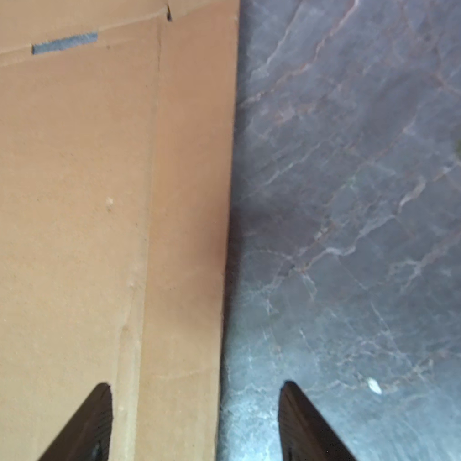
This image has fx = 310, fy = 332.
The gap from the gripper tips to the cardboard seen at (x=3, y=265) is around 0.176 meters.
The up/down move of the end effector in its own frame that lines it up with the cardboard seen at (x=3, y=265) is 0.031 meters down.
